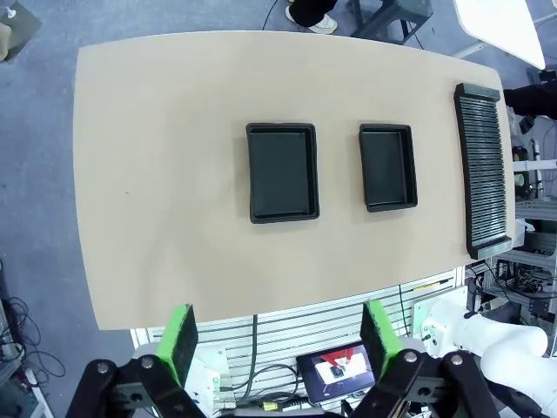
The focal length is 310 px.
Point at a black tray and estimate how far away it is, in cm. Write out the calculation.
Pixel: (281, 148)
Edges: (250, 173), (316, 171)
Size in pixels = sqrt((316 - 250)**2 + (173 - 171)**2) = 66 px
Real size ~ 13.2 cm
Depth = focal length * real size / size in pixels = 310 * 13.2 / 66 = 62.0 cm
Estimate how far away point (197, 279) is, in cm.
59.8
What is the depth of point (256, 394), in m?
0.790
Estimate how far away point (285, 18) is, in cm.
147.0
